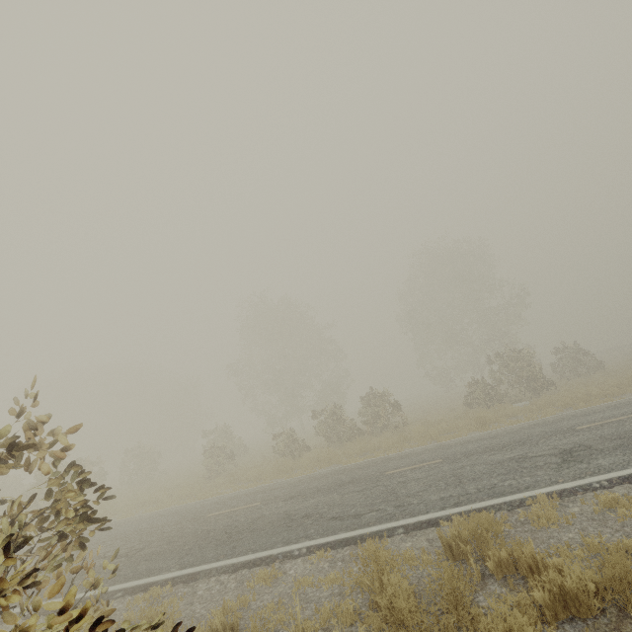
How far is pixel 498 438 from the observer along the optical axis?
10.7 metres

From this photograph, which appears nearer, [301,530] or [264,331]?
[301,530]

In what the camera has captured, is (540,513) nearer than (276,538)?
Yes

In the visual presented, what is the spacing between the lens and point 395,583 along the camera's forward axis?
3885mm

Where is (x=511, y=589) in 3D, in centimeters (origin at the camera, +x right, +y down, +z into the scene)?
(243, 340, 393)

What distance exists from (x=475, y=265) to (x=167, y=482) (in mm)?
34872

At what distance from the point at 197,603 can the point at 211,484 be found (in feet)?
42.8

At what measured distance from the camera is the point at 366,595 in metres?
4.51

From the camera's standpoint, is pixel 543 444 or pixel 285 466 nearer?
pixel 543 444

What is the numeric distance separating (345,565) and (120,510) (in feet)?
52.4

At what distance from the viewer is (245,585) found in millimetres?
5676

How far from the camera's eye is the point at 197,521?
381 inches

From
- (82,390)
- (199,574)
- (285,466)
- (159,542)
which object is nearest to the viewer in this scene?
(199,574)

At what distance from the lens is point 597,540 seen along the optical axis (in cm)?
445

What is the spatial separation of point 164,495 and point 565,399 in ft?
66.0

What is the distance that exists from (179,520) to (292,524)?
5183 mm

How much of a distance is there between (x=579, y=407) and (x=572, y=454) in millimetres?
8221

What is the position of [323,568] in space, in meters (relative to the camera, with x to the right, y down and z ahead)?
(0.13, 4.46, 5.59)

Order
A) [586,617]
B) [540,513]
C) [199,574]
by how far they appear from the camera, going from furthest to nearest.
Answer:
[199,574]
[540,513]
[586,617]
